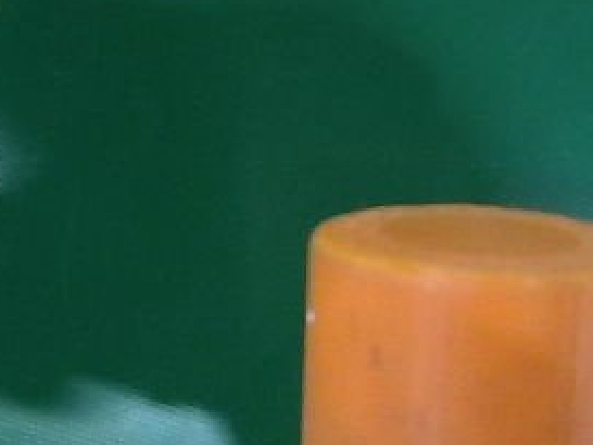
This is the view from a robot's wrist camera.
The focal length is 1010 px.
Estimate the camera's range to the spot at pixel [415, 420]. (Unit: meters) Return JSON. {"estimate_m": 0.123}
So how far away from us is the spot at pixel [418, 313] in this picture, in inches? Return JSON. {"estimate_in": 4.8}
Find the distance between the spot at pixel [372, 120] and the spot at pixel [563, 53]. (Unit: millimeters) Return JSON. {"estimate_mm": 38}
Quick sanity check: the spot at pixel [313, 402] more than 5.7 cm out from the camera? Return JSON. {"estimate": true}
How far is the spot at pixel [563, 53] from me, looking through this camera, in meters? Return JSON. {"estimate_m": 0.181}
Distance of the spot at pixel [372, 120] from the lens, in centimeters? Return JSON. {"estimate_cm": 18.0}
